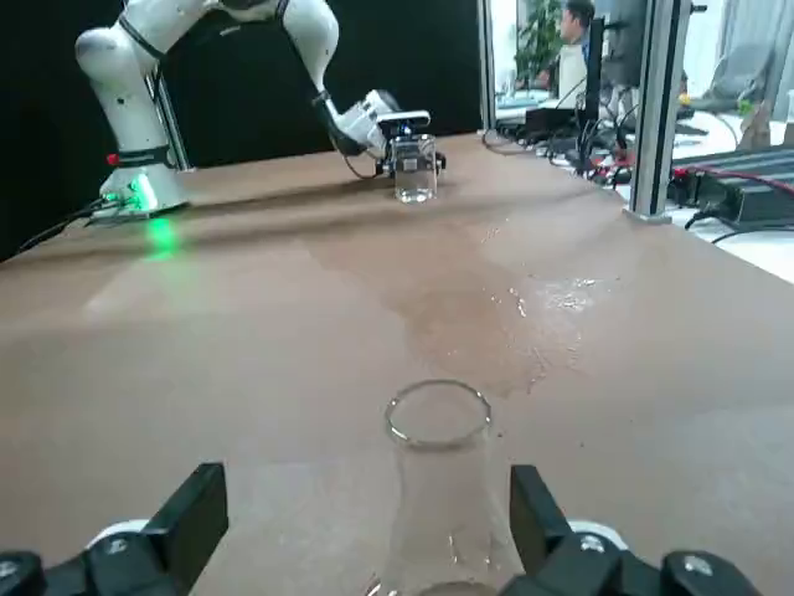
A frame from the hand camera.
gripper approach distance the conical flask at column 450, row 546 - 4.2 inches
side offset from the jaws to the conical flask at column 450, row 546 - Right: 1.5 inches
wrist-cam vertical offset from the gripper axis to the conical flask at column 450, row 546 - Down: 3.9 inches
